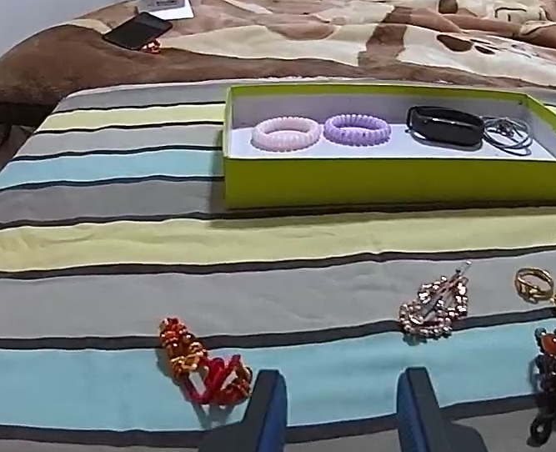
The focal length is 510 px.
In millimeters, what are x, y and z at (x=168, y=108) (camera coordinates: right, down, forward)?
(-103, -109, 464)

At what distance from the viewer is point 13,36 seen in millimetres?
1521

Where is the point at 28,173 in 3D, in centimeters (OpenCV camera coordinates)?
(-19.1, -4.1, 35.8)

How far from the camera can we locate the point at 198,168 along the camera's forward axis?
0.361 meters

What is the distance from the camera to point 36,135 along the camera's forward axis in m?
0.422

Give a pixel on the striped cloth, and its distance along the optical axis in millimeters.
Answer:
(78, 389), 195 millimeters

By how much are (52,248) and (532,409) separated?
260mm

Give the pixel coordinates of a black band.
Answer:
(446, 118)

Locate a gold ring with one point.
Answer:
(534, 282)

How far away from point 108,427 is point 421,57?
87.8 cm

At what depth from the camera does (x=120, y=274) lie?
259mm

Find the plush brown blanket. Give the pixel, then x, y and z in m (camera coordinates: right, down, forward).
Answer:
(513, 29), at (0.572, -0.500, 1.115)

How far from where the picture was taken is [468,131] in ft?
1.272

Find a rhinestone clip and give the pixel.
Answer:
[433, 308]

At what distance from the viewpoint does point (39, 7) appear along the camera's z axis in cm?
159.5

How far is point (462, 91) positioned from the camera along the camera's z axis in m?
0.435

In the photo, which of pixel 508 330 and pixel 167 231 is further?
pixel 167 231

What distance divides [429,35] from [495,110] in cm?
60.6

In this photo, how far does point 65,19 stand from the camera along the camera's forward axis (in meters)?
1.744

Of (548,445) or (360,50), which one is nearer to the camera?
(548,445)

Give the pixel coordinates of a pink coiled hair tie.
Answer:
(287, 133)

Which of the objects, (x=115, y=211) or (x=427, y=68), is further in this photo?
(x=427, y=68)

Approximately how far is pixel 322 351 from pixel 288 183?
0.120m
